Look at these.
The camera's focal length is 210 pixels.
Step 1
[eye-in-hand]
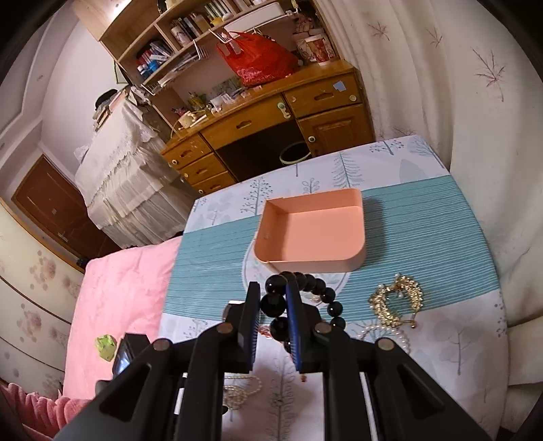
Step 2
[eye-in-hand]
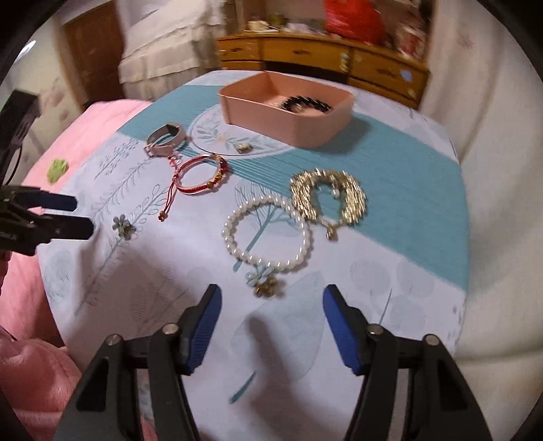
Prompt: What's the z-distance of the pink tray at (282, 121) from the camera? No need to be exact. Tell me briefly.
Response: I'd say 8 inches.

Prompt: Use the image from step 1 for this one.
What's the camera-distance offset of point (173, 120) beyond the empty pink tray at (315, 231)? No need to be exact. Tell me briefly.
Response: by 33 inches

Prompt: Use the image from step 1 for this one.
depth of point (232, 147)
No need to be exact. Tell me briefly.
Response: Roughly 48 inches from the viewpoint.

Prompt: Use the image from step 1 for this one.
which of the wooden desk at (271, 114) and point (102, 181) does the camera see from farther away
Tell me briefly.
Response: Point (102, 181) lies farther out.

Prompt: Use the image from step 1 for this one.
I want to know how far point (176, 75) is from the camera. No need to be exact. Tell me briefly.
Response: That's 32 inches.

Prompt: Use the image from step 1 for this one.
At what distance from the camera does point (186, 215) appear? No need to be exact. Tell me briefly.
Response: Point (186, 215) sits about 55 inches away.

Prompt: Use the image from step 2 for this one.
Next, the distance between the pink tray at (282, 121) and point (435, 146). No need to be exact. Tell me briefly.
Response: approx 10 inches

